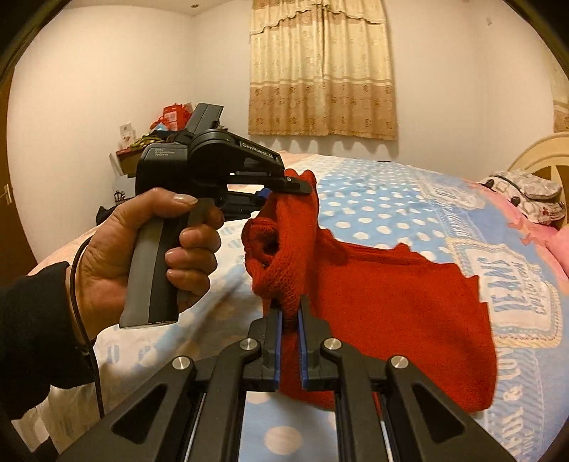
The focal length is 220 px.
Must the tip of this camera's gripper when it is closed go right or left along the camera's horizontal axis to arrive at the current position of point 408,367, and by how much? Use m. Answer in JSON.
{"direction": "right", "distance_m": 0.042}

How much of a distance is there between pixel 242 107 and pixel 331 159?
1567 mm

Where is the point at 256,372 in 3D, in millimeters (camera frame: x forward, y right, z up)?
(68, -11, -45)

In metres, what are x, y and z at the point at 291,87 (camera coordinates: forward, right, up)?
(1.713, 0.043, 1.518)

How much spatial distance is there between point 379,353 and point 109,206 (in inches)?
88.72

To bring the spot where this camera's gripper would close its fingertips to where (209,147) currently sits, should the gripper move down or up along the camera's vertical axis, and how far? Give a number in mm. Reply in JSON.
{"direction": "up", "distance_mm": 104}

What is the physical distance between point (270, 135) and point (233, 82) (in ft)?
2.629

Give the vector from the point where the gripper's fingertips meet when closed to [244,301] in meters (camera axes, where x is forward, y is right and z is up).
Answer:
(0.134, -0.055, -0.035)

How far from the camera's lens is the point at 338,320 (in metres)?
0.215

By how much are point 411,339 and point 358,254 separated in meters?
0.150

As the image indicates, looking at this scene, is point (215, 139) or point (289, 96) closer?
point (215, 139)

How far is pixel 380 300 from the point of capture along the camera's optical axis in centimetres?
23.3

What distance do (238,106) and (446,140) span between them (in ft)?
7.075

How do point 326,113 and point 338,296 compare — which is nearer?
point 338,296

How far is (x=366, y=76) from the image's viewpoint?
141.7 centimetres

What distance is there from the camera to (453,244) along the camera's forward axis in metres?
0.355

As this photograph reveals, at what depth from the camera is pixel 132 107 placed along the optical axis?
138.8cm

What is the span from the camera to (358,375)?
0.059 meters

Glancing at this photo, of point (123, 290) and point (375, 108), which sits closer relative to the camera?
point (123, 290)

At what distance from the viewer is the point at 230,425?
4.1cm

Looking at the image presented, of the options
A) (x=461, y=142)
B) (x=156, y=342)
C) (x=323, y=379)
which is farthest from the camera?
(x=461, y=142)

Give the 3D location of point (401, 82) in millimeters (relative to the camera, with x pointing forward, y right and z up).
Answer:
(1340, 1022, 1446)

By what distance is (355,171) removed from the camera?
2.887ft

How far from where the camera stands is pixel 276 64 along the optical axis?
161.8cm

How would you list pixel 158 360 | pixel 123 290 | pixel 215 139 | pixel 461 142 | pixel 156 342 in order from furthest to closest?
1. pixel 461 142
2. pixel 156 342
3. pixel 158 360
4. pixel 215 139
5. pixel 123 290

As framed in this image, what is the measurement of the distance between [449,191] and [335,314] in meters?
0.800

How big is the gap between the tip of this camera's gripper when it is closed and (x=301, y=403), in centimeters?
10.6
